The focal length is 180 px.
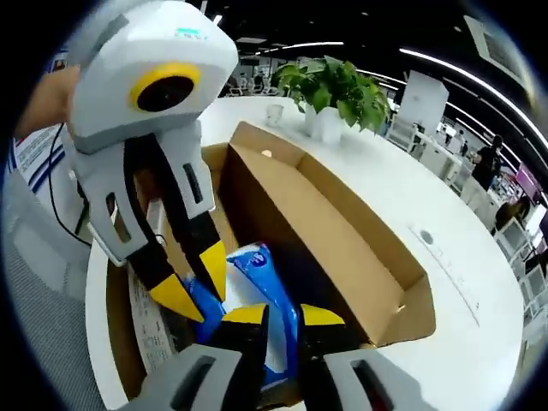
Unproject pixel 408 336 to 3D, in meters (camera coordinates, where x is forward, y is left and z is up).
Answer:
(0.071, -0.075, -0.069)

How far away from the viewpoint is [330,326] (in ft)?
0.24

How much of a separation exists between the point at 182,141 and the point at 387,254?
0.840ft

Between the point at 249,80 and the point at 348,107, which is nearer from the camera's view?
the point at 348,107

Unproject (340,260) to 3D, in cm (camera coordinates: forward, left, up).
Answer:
(14.1, -4.8, -3.3)

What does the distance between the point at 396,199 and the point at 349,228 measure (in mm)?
231

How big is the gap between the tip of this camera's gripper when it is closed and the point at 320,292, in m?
0.02

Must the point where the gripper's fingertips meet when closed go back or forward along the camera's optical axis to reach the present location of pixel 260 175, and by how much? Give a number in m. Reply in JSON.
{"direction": "forward", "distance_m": 0.068}

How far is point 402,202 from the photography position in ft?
1.21

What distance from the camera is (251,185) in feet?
0.64

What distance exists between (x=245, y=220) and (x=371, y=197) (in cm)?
27.9

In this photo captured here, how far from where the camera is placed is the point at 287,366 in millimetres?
94

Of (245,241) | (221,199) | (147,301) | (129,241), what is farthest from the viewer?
(221,199)

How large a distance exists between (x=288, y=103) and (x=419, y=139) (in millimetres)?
2517

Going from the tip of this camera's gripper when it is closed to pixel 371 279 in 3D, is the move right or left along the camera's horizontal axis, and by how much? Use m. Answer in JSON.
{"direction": "right", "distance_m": 0.073}

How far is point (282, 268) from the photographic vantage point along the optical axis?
15.3cm

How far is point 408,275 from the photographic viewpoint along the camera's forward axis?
18.8 centimetres

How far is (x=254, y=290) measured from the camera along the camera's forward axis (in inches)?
5.01

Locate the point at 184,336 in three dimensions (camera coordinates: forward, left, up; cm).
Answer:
(11.4, 8.3, -9.8)

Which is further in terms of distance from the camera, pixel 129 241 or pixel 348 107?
pixel 348 107

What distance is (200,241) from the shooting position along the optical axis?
10.5 cm

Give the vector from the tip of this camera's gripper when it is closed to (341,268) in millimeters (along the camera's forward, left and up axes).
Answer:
(3, -34, 18)

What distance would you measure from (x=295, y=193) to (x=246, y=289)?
0.13m

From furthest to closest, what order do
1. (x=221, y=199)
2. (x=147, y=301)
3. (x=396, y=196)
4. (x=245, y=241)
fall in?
(x=396, y=196)
(x=221, y=199)
(x=245, y=241)
(x=147, y=301)

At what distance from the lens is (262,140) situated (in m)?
0.28

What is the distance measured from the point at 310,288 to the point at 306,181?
0.22 m

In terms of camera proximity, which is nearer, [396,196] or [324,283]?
[324,283]
